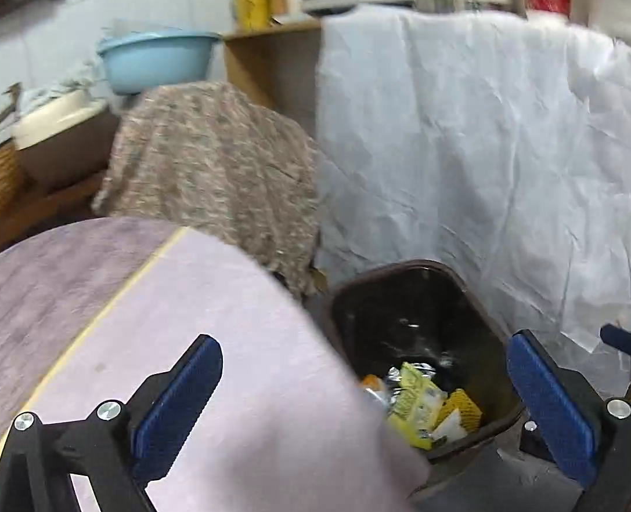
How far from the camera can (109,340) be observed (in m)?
0.280

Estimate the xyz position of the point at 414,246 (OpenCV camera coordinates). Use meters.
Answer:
(0.184, -0.017, 0.648)

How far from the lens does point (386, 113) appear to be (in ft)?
1.878

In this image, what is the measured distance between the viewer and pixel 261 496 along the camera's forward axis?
0.563 feet

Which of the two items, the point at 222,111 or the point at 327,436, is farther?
the point at 222,111

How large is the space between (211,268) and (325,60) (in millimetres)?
528

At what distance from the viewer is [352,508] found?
0.160 meters

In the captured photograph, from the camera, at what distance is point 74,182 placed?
644 mm

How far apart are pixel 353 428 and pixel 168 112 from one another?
0.742 meters

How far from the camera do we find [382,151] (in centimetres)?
60.8

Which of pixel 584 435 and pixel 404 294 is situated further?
pixel 404 294

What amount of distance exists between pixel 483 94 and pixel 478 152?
0.084m

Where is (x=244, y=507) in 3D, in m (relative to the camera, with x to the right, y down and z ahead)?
(-0.046, 0.145, 0.166)

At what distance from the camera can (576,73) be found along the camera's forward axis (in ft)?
0.963

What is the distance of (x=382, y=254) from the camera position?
0.733 metres

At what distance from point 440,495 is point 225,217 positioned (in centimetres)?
88.5

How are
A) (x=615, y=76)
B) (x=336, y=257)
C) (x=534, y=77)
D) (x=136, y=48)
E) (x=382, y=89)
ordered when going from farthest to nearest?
(x=336, y=257)
(x=136, y=48)
(x=382, y=89)
(x=534, y=77)
(x=615, y=76)

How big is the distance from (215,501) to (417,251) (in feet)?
1.851

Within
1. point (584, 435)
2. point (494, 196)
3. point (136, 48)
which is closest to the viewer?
point (584, 435)

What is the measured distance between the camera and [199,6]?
3.161 ft

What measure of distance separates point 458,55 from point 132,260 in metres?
0.510

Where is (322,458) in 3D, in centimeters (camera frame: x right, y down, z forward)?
(0.0, 12.0, 18.8)

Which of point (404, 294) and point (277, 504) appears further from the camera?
point (404, 294)
